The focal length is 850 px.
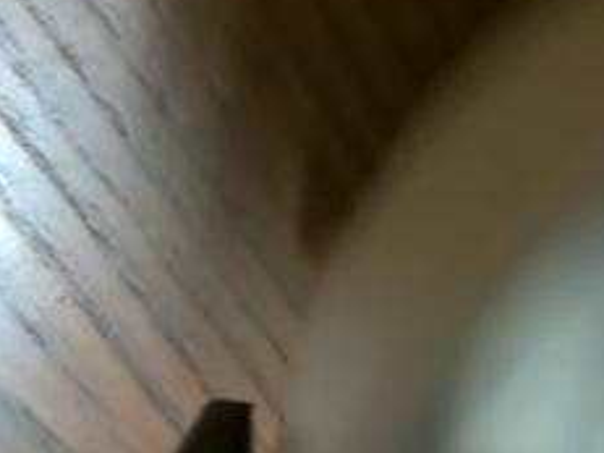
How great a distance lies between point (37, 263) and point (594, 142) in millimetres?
77

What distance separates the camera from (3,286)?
114 mm

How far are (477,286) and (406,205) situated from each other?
18mm

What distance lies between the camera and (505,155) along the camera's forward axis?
0.115 m

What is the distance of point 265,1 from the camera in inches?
3.94

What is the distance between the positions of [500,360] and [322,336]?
0.093 ft

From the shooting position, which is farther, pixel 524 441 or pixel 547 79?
pixel 524 441

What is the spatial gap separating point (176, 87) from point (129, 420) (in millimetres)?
52

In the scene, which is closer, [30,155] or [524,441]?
[30,155]

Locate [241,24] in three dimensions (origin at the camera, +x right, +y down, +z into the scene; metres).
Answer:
(-0.007, -0.024, 0.101)

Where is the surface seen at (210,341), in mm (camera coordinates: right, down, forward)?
(-13, 16, 122)

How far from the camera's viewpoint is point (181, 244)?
11.5 cm

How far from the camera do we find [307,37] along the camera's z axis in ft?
0.337

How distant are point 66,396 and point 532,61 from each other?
8.0 centimetres

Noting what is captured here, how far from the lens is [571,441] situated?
142 mm

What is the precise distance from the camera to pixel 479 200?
118mm

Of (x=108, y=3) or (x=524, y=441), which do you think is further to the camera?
(x=524, y=441)

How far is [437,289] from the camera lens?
12.4cm

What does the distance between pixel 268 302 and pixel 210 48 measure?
3.7 cm

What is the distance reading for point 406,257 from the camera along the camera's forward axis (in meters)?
0.120

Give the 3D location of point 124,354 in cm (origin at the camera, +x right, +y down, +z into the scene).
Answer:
(-2.5, 1.8, 12.2)
